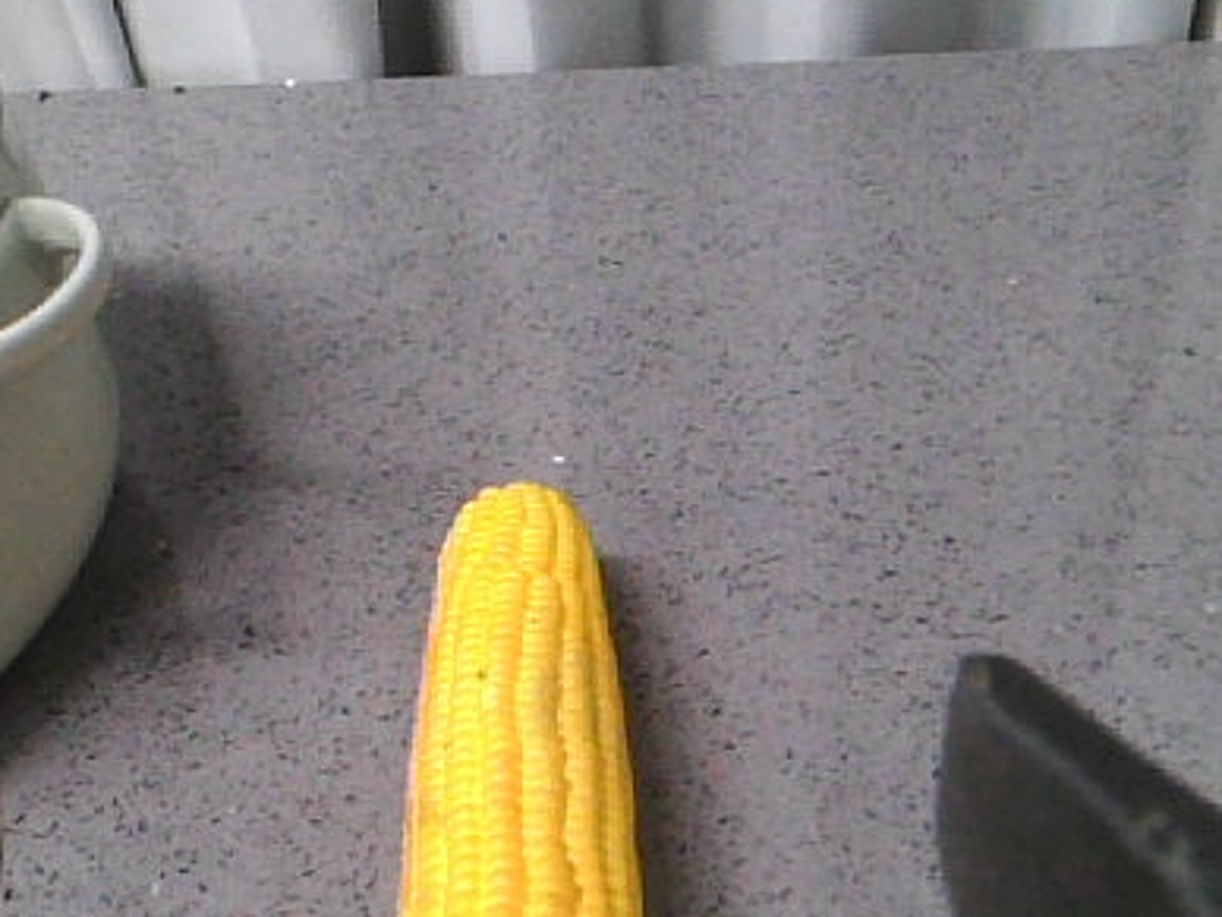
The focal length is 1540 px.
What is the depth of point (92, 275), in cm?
34.7
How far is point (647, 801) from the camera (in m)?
0.36
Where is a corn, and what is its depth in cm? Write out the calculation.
Location: (521, 899)
Endpoints: (407, 809), (631, 809)
Span in pixels = 631 − 407 = 224 px
Actual span ≈ 4.6 cm
Distance = focal length × actual span / span in pixels = 1540 × 4.6 / 224 = 31.6 cm
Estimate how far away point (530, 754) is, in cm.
31.8
